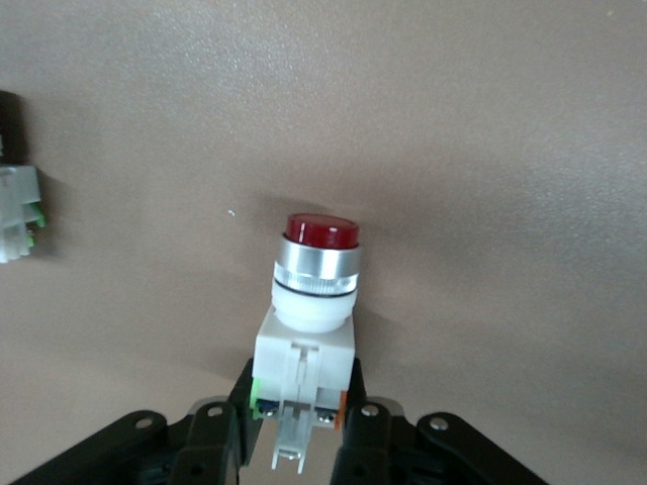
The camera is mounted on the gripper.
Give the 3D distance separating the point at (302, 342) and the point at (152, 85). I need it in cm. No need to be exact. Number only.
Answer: 11
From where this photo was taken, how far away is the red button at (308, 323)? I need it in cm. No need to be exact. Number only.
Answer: 12
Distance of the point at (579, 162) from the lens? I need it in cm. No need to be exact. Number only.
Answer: 13
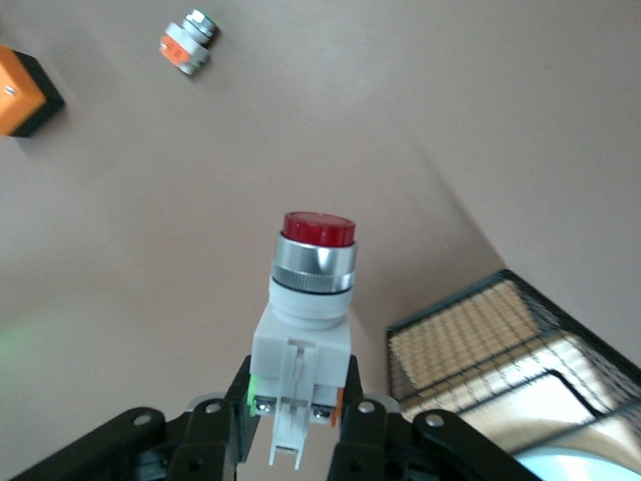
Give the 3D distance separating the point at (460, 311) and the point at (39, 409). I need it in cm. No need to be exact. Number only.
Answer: 62
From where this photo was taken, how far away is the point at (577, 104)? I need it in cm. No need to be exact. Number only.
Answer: 40
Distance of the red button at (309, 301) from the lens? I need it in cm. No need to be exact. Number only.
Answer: 12
